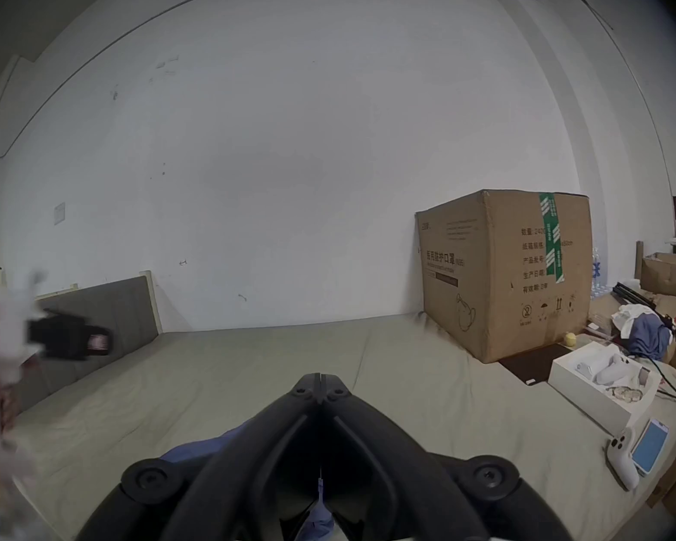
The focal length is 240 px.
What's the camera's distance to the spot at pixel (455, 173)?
Looks like 114.3 cm.
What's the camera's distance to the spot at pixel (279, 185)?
Looks like 113.7 cm.
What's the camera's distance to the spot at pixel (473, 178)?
Looks like 114.7 cm.
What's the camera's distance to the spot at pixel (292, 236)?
Looks like 116.8 cm.
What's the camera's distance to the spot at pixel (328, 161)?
Looks like 112.9 cm.
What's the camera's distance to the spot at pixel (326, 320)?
Looks like 121.9 cm.
